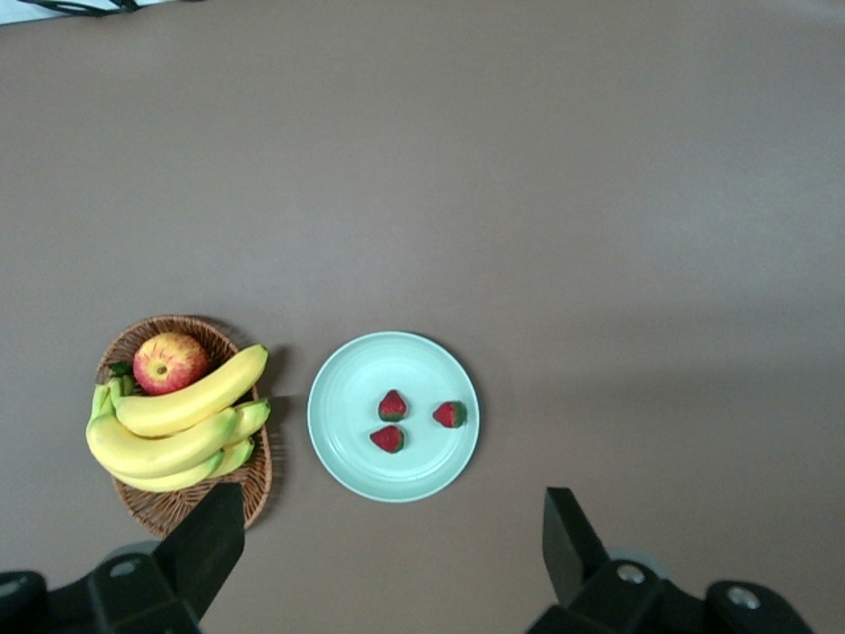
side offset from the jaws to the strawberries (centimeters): 3 left
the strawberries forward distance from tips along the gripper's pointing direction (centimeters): 41
